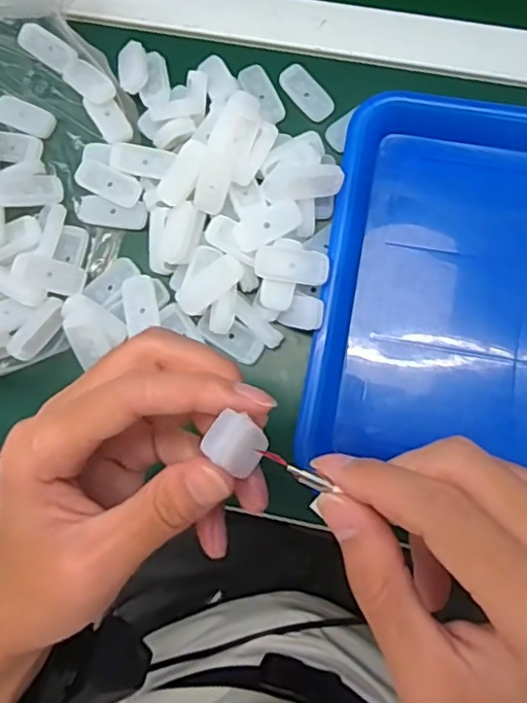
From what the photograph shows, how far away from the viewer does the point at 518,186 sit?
0.36m

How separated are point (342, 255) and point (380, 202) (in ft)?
0.16

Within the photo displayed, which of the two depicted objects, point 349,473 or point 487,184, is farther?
point 487,184

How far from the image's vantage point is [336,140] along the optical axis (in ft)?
1.21

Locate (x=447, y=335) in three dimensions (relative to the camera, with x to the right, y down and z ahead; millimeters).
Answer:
(112, -14, 362)

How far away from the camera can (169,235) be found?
36.6 centimetres

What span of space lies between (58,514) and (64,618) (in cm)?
3.3

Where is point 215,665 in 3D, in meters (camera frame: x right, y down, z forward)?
(-0.031, 0.212, 0.484)

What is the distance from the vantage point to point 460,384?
0.36 meters

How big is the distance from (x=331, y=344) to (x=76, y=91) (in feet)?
0.77

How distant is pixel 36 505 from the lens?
0.23 metres

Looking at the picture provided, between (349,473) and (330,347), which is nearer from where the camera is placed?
(349,473)

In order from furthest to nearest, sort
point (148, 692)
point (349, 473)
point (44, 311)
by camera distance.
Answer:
point (148, 692), point (44, 311), point (349, 473)

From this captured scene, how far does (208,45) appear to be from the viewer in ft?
1.23

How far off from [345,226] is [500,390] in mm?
133

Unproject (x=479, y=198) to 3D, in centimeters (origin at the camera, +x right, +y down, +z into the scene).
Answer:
(13.8, -10.1, 36.5)

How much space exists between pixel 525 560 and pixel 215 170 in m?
0.26

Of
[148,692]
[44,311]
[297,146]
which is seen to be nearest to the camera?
[297,146]

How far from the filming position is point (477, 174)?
0.36 m

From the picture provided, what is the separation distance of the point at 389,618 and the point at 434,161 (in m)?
0.27

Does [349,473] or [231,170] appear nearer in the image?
[349,473]

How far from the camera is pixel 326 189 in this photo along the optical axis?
0.34 m

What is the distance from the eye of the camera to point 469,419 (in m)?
0.36
